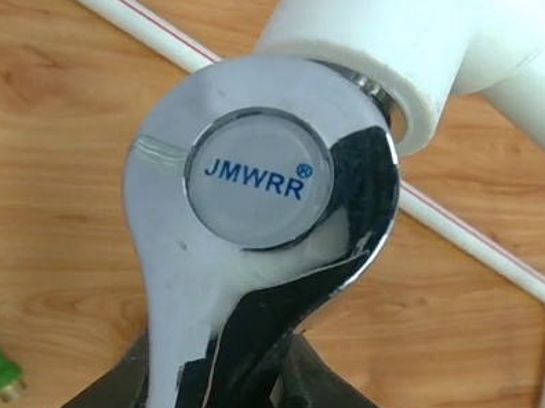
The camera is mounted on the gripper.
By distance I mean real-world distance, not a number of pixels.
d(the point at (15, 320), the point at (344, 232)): 39.1 cm
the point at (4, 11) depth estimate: 45.9 cm
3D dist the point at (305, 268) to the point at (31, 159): 40.6 cm
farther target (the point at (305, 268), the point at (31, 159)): the point at (31, 159)
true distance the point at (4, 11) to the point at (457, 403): 57.5 cm
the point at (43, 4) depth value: 47.7 cm
